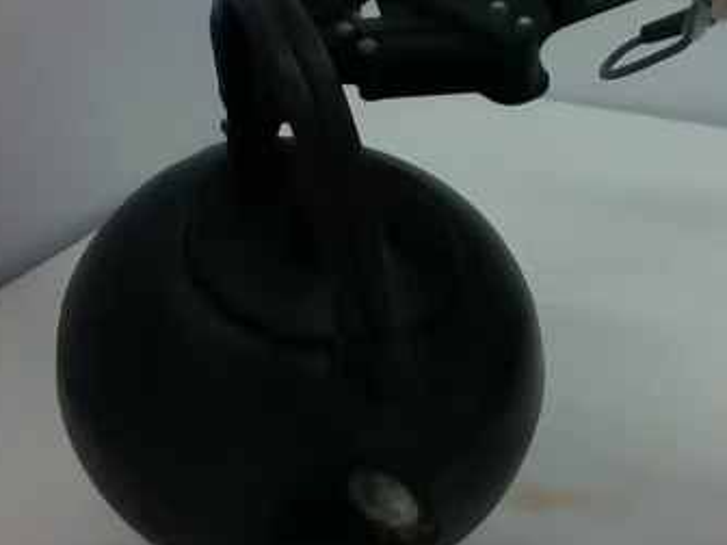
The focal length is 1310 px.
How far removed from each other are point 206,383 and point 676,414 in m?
0.261

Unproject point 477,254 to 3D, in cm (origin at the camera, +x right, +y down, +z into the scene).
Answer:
(2.9, -0.5, 34.0)

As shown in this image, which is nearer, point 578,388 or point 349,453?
point 349,453

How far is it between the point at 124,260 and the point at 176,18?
38.0 centimetres

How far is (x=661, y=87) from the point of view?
0.848 metres

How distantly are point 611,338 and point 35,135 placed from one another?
273mm

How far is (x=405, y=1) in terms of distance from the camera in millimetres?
369

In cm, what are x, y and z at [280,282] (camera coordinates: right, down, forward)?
(-2.0, 0.2, 32.0)

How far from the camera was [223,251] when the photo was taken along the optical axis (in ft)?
1.068

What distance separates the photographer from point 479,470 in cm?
32.3

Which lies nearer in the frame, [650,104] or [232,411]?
[232,411]

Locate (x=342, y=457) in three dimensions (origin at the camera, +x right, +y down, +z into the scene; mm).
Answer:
(-5, 43, 306)

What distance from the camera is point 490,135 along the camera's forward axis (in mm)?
808

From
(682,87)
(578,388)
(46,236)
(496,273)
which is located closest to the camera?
(496,273)

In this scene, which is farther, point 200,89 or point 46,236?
point 200,89

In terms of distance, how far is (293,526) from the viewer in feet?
1.004

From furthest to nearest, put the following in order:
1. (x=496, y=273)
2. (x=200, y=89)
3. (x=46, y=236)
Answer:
(x=200, y=89)
(x=46, y=236)
(x=496, y=273)

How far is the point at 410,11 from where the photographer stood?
0.369 meters

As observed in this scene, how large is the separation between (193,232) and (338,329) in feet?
0.161

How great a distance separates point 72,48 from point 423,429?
1.189 ft

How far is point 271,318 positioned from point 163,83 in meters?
0.399

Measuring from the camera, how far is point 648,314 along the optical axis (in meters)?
0.594

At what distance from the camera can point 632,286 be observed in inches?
24.37
